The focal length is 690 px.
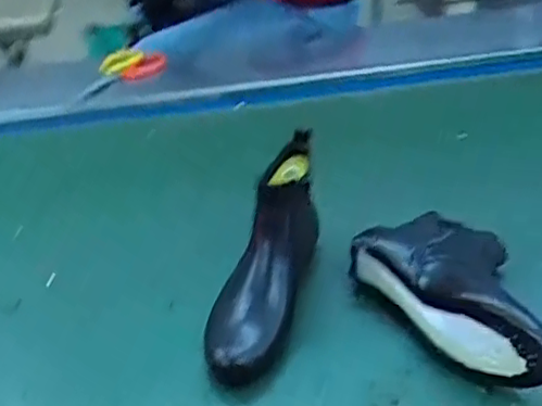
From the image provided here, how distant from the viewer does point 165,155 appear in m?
1.073

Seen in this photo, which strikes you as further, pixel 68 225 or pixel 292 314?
pixel 68 225

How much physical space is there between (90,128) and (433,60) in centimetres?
57.7

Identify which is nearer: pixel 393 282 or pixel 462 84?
pixel 393 282

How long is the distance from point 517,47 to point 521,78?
6.7 centimetres

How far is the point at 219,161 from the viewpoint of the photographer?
1.125 metres

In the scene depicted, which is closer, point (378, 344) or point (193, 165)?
point (378, 344)

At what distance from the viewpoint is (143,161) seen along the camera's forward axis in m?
1.081

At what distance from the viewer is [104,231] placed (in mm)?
1048

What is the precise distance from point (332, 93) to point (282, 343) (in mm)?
618

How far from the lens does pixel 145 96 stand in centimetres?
126.7

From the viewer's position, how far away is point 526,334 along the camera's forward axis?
0.613 meters

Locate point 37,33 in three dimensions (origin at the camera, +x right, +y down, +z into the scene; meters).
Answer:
(-0.710, -0.517, 2.119)

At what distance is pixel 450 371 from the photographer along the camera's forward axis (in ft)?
2.187

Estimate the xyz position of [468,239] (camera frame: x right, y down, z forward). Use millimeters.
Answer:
(213, 39, 745)

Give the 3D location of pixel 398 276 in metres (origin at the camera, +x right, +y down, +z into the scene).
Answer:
(0.132, 0.076, 0.720)

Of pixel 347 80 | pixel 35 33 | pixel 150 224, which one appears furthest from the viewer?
pixel 35 33

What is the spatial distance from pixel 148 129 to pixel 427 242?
20.69 inches

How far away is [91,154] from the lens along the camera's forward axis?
1.105 meters

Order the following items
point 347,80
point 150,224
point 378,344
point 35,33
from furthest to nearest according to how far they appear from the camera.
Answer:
point 35,33 > point 347,80 > point 150,224 > point 378,344

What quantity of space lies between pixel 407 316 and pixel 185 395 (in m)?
0.239

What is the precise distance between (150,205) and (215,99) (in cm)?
22.9

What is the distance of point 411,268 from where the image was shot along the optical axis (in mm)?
713
